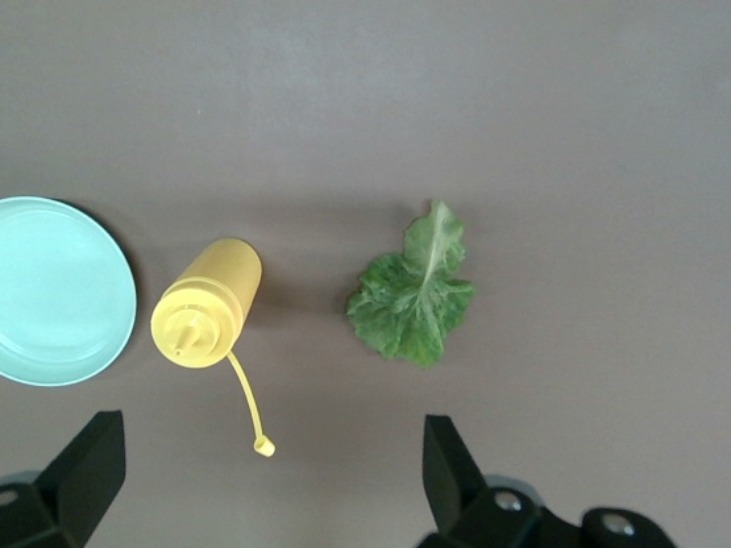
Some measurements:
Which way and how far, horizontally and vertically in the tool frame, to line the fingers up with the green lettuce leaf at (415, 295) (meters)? 0.12 m to the right and 0.04 m down
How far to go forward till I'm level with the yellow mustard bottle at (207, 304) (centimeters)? 20 cm
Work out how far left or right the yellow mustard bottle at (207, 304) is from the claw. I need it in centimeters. 6 cm to the left
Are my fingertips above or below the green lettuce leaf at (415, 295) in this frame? below
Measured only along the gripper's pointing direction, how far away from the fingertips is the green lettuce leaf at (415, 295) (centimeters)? 34 cm
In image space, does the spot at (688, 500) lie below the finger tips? yes
